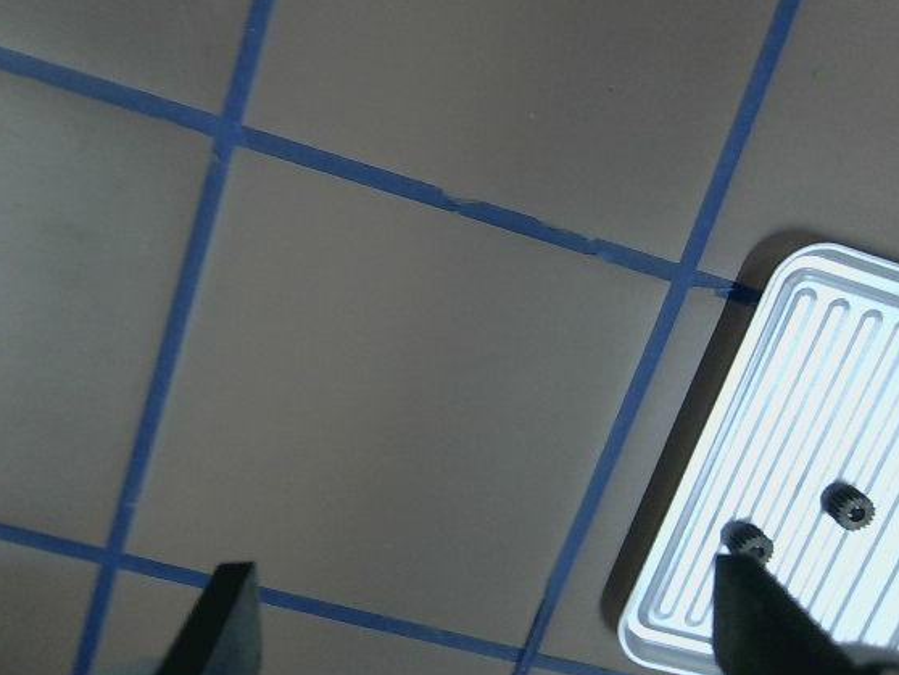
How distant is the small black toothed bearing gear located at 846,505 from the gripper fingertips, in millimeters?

~344 millimeters

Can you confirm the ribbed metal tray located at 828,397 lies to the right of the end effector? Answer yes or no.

Yes

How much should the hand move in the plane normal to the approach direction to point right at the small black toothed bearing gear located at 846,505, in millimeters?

Right 222 millimeters, then down 82 millimeters

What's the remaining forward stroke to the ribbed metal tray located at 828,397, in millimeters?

~251 millimeters

